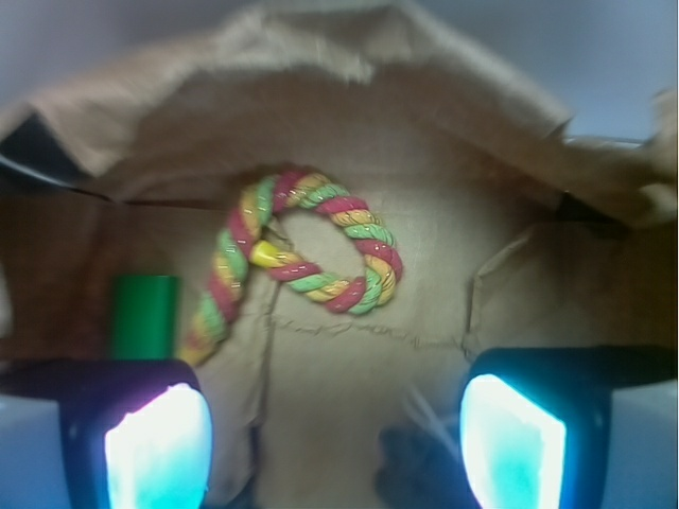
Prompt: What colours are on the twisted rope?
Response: Red, green and yellow-orange

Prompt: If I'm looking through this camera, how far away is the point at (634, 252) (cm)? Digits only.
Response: 13.8

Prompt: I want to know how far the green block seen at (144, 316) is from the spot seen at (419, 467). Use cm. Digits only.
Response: 15.9

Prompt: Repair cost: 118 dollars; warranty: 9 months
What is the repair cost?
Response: The repair cost is 118 dollars.

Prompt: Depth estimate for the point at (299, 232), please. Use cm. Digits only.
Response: 18.4

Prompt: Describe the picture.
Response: A looped, multicoloured twisted rope and a green block lie in an open brown paper bag, with two brightly lit gripper fingers at the bottom corners.

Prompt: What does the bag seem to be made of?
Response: It seems to be made of brown paper.

